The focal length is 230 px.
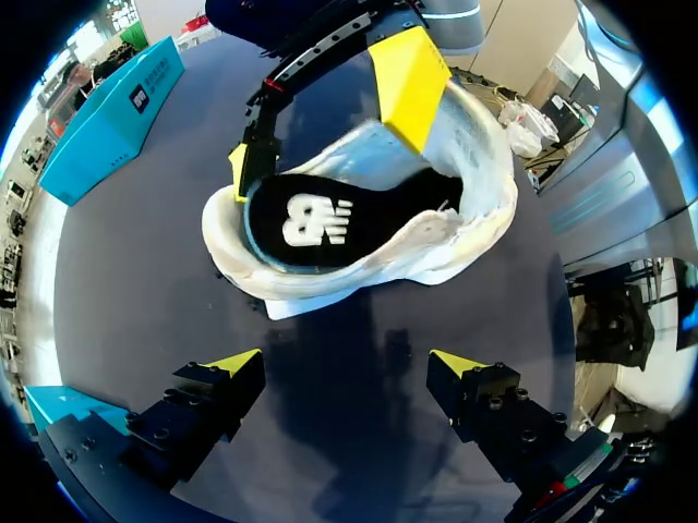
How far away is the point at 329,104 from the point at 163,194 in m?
0.266

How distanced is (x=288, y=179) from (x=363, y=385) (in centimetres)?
17.8

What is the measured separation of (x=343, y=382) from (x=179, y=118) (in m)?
0.481

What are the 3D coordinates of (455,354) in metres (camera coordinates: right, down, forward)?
(0.107, 0.087, 0.199)

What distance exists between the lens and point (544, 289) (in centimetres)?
22.2

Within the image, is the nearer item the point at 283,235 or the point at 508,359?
the point at 283,235

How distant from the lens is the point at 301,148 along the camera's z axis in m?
0.248

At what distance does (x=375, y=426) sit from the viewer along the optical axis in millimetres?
178

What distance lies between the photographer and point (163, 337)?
18.3 cm

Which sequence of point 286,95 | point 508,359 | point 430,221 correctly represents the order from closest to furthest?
point 430,221 → point 286,95 → point 508,359

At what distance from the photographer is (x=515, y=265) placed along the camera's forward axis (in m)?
0.227

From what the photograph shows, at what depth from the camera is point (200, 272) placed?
20.4 cm

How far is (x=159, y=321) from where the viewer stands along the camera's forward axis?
187 millimetres

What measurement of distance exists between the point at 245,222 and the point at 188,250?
0.501 ft

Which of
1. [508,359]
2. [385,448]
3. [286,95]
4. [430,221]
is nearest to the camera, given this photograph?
[430,221]

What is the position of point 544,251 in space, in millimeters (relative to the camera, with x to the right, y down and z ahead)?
(279, -22, 236)

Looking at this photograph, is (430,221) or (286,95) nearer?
(430,221)

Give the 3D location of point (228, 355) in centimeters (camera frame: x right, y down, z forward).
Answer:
(-11.2, 8.4, 18.7)

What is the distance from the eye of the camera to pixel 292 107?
0.882 ft

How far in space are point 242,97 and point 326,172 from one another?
299 millimetres

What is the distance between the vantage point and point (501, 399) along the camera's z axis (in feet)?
0.187

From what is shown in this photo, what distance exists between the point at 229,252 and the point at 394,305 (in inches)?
5.99

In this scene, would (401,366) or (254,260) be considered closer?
(254,260)
